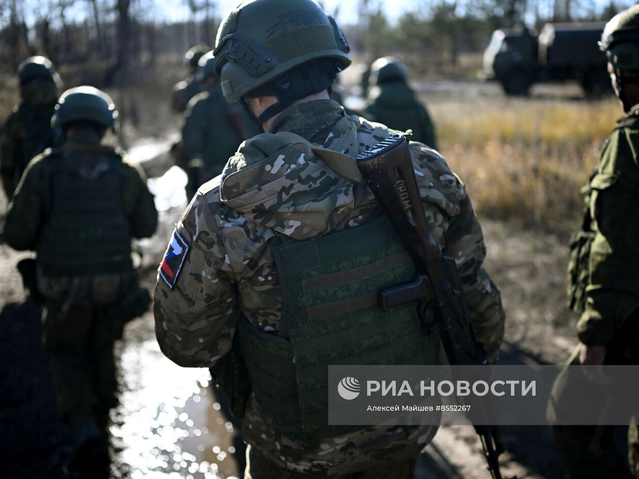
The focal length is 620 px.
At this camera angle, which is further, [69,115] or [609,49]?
[69,115]

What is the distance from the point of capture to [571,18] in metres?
40.6

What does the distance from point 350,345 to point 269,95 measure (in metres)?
0.82

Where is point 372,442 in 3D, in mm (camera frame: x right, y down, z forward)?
(164, 631, 1916)

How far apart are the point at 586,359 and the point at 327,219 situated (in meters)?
1.38

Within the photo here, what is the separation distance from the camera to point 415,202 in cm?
182

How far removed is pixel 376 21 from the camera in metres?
56.1

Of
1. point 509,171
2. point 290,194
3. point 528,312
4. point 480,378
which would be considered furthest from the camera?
point 509,171

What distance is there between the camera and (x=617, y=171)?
2.31m

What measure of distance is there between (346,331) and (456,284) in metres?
0.41

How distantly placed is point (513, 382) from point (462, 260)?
7.23 feet

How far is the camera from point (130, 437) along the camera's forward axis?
3512 mm

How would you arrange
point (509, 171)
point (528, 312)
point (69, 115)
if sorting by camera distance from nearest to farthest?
point (69, 115) < point (528, 312) < point (509, 171)

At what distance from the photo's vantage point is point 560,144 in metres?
8.45

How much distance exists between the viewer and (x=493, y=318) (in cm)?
216

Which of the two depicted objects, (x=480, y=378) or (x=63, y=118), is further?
(x=63, y=118)

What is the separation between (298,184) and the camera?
1.73 m

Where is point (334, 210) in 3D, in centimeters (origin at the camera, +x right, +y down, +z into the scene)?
(4, -8, 176)

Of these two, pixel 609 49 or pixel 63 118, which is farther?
pixel 63 118

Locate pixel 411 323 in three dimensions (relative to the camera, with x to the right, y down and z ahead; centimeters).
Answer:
(29, 26, 192)

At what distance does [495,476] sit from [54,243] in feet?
8.00

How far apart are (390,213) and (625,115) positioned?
123 centimetres

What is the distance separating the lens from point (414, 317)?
1.93m
